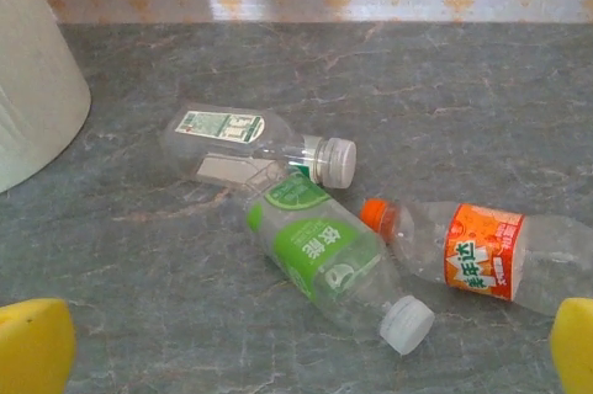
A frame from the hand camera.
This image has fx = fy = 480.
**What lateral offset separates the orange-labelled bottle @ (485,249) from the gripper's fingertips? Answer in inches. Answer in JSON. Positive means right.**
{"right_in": 4.2}

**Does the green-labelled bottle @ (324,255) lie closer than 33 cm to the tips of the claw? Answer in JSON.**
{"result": true}

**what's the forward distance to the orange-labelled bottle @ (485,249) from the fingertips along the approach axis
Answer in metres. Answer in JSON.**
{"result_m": 0.167}

